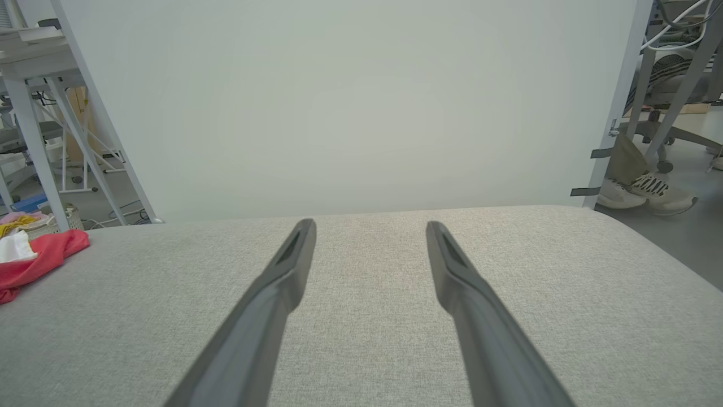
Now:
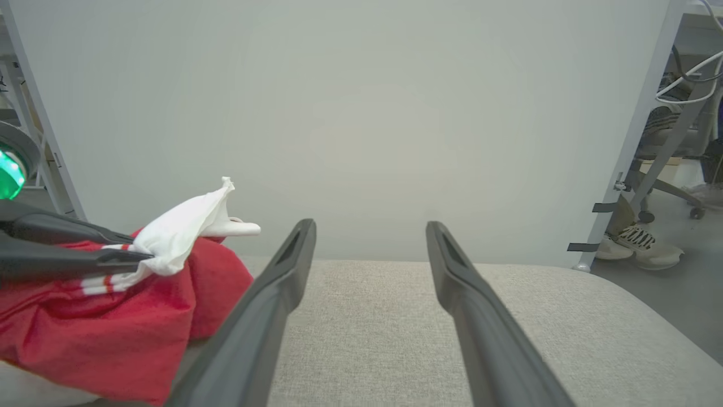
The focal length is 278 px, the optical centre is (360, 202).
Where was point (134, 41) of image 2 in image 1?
[179, 49]
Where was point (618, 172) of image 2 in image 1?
[612, 119]
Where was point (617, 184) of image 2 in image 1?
[612, 130]
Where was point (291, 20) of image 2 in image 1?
[310, 15]
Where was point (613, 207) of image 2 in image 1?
[612, 153]
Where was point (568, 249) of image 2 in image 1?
[571, 194]
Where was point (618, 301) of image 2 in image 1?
[601, 223]
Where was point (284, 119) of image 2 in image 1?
[311, 102]
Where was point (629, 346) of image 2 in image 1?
[602, 250]
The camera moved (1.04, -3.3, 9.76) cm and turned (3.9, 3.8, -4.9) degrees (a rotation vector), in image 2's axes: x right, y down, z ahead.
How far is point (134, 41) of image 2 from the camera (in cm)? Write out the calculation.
Same point in image 1: (179, 49)
Lens distortion: too large to triangulate
Estimated depth ≈ 49.6 cm
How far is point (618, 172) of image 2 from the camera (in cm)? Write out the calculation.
Same point in image 1: (612, 119)
Lens distortion: too large to triangulate
Estimated depth ≈ 51.7 cm
